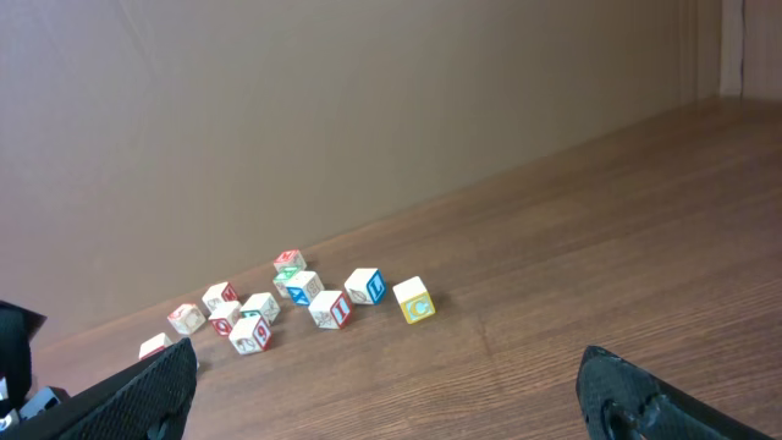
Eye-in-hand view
the yellow-lettered cube less than 600 mm from the end effector fingertips
Yes

